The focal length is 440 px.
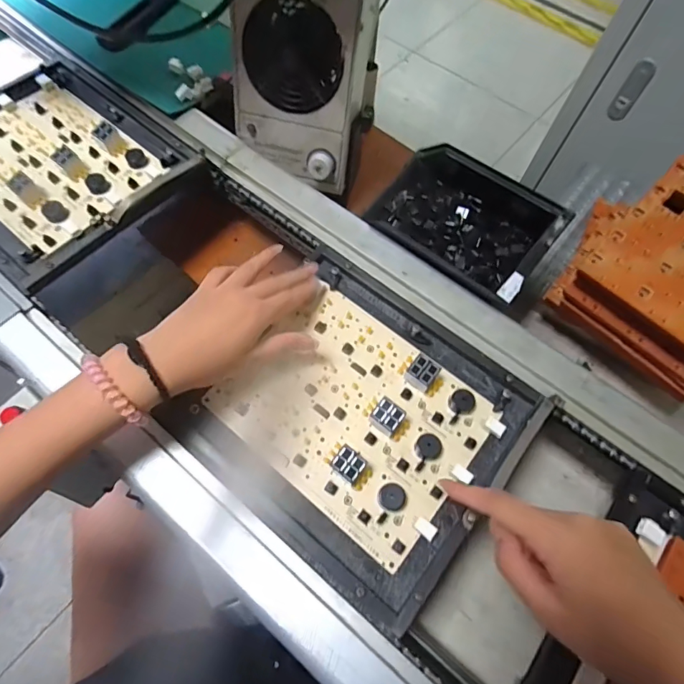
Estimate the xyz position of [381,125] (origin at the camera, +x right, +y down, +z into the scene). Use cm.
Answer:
(14.6, -81.0, 163.6)

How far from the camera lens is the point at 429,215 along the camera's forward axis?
1.625 feet

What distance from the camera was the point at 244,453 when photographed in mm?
369

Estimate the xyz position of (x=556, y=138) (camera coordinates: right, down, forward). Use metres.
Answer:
(0.330, -0.313, 0.671)

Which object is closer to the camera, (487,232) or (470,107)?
(487,232)

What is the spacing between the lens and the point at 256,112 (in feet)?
1.683

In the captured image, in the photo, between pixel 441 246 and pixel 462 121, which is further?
pixel 462 121

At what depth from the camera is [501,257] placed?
0.491 m

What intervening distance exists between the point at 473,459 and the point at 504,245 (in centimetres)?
25.3

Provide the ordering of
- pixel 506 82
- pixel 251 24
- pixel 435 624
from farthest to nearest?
pixel 506 82 → pixel 251 24 → pixel 435 624

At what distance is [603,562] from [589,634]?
0.037 meters

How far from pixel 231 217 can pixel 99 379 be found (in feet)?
1.127

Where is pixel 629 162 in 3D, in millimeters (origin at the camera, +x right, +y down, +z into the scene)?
(393, -245, 596)

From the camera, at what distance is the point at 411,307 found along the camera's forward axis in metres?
0.431

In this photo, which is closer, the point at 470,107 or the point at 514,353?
the point at 514,353

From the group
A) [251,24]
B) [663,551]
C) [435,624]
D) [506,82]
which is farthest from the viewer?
[506,82]

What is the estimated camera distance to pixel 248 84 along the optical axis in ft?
1.626

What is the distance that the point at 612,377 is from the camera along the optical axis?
1.668ft

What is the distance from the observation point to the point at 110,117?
51.1cm

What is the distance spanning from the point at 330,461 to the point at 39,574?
3.030 feet

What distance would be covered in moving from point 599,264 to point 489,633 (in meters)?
0.365

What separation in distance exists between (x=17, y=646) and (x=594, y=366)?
114.6 centimetres

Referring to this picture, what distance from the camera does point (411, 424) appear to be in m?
0.385
